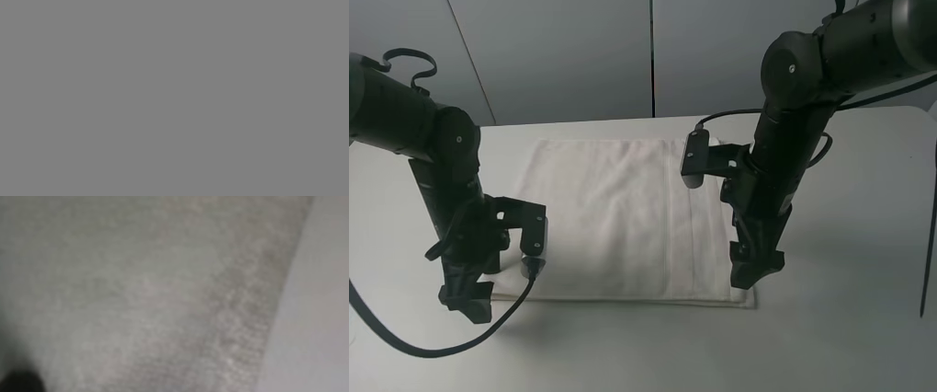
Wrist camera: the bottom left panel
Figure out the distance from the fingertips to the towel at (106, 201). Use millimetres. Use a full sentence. The towel at (106, 201) lies roughly 47 mm from the fingertips.
